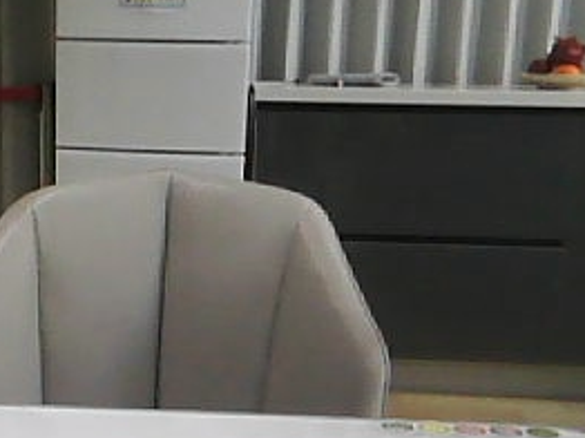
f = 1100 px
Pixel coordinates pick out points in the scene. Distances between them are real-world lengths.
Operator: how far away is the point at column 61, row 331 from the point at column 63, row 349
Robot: Around 19 mm, point to point.
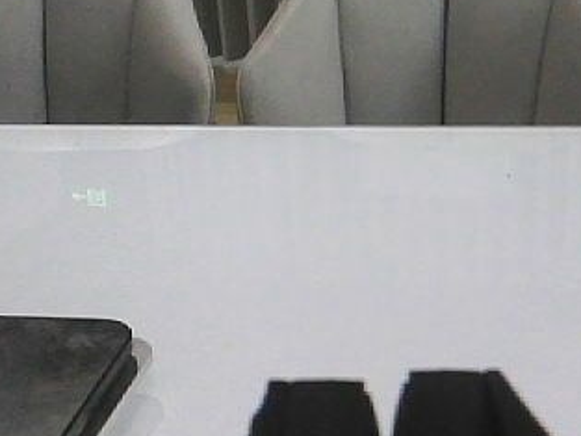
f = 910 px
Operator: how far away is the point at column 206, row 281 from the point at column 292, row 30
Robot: Around 593 mm, point to point.
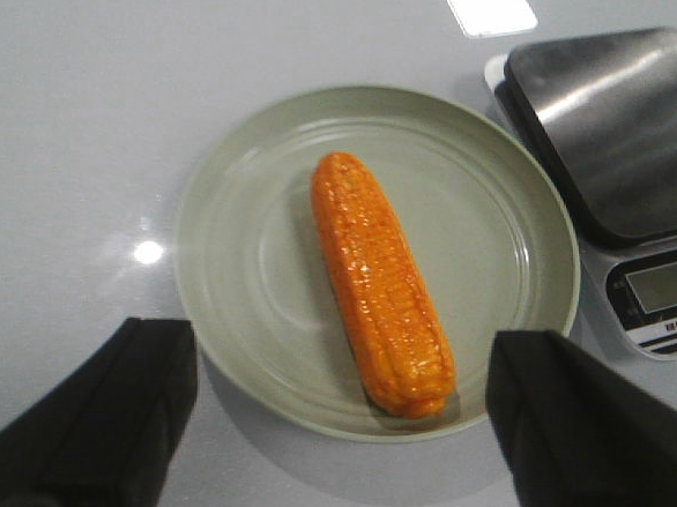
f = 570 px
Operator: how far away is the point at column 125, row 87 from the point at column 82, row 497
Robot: Around 316 mm, point to point.
